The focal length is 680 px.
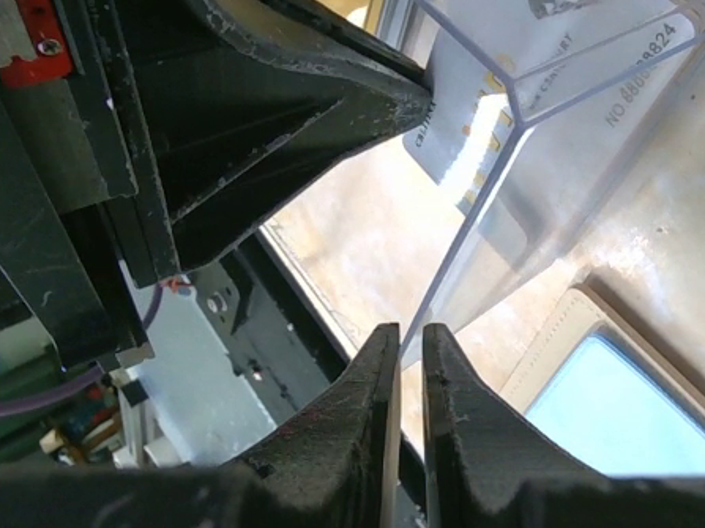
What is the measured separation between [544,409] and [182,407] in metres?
0.560

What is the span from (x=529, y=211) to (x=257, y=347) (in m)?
0.287

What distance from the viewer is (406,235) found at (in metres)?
0.249

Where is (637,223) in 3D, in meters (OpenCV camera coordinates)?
(0.070, -0.010, 0.159)

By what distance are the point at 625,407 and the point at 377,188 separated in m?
0.116

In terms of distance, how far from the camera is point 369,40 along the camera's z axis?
165 millimetres

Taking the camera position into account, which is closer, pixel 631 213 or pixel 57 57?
pixel 57 57

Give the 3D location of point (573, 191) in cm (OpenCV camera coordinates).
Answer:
(5.5, -1.8, 16.4)

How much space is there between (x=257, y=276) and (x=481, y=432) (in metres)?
0.315

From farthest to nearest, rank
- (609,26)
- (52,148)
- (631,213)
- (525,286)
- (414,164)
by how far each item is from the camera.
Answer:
1. (414,164)
2. (525,286)
3. (631,213)
4. (609,26)
5. (52,148)

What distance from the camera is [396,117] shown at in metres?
0.175

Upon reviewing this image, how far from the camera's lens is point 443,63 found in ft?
0.565

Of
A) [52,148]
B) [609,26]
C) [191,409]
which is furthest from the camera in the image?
[191,409]

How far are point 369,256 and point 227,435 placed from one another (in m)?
0.380

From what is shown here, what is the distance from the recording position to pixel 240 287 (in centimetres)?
40.2

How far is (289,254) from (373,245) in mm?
82

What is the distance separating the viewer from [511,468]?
0.073m

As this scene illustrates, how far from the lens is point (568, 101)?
14.3cm

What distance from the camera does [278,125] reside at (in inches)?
5.93

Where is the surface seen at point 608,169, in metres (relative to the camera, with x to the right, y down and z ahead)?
(0.060, -0.022, 0.155)

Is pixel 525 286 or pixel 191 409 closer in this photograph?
pixel 525 286

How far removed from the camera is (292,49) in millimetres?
127

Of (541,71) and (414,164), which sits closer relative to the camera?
(541,71)
